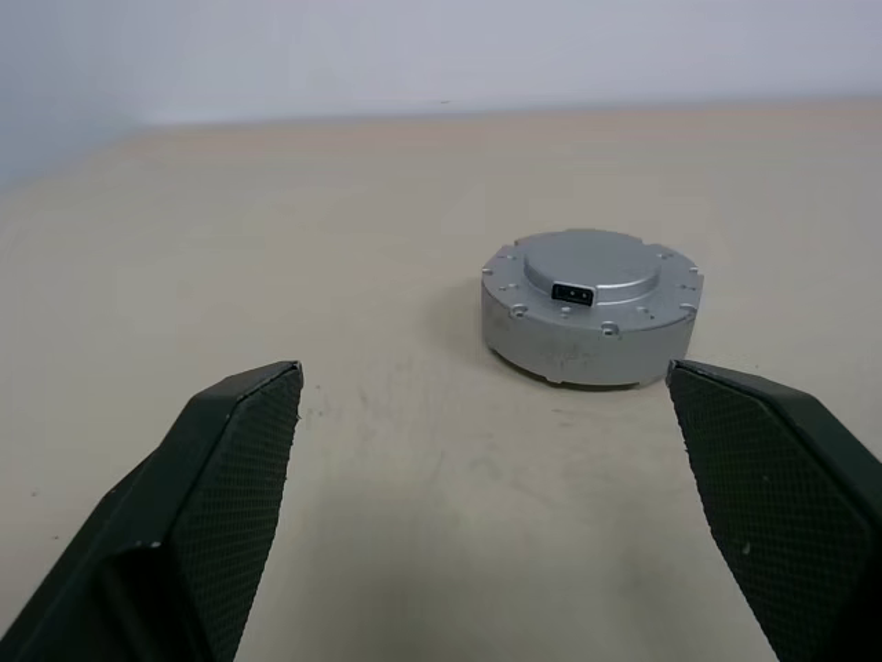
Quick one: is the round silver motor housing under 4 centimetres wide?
No.

